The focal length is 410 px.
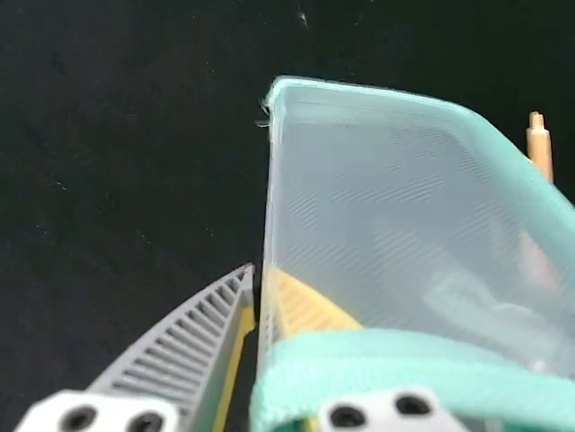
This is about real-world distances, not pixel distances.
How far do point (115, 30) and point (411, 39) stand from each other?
0.179 m

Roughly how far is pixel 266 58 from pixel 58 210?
0.151 meters

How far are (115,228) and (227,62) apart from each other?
0.389 feet

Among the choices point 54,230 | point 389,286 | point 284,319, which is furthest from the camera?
point 54,230

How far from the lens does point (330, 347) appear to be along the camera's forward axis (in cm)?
9.0

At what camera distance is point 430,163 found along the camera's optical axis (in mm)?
221

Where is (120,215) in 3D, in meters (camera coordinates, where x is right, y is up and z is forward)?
(-0.092, -0.003, 0.241)

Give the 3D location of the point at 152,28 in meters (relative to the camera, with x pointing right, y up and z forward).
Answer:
(-0.074, 0.107, 0.242)

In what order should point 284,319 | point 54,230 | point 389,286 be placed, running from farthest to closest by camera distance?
1. point 54,230
2. point 389,286
3. point 284,319

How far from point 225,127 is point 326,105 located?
61 mm

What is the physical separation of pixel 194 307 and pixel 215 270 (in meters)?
0.133

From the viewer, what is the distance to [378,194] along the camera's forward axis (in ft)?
0.692

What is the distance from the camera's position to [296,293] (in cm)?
11.7

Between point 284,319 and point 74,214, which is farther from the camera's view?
point 74,214

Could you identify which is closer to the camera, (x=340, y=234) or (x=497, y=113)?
(x=340, y=234)

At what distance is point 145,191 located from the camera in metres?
0.242

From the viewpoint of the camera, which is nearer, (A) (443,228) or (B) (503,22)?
(A) (443,228)

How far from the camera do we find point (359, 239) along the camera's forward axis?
0.196 meters

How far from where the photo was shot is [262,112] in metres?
0.247

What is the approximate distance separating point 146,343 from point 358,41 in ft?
0.729

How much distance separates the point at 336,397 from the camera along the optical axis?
7.3 centimetres

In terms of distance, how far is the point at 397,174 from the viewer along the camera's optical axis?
21.7 centimetres

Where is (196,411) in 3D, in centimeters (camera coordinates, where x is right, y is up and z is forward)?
(-1.6, -3.9, 8.0)
